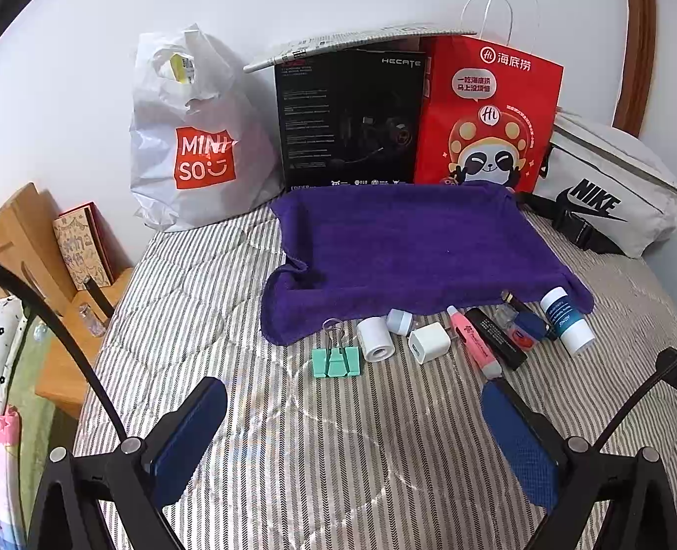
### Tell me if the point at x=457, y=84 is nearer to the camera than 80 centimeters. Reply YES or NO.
YES.

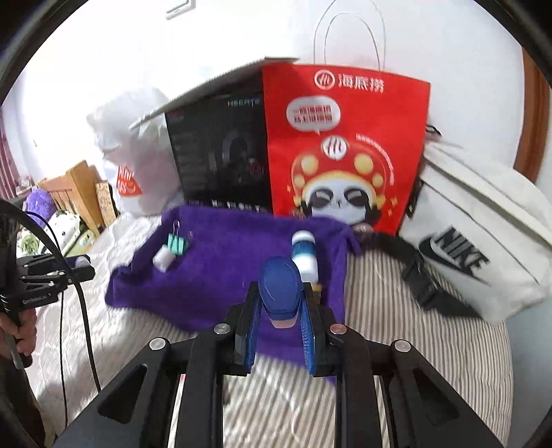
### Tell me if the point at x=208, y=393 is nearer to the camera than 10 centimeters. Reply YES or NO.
YES.

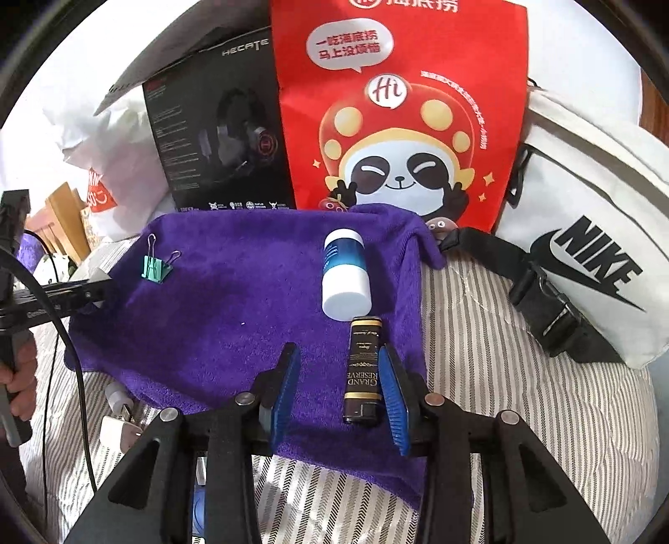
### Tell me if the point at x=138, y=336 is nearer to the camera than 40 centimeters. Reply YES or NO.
YES.

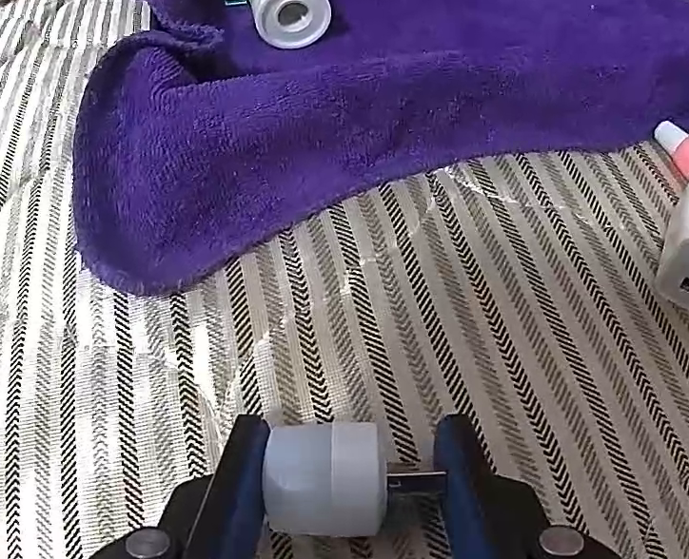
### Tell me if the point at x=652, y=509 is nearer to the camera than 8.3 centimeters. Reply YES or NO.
NO.

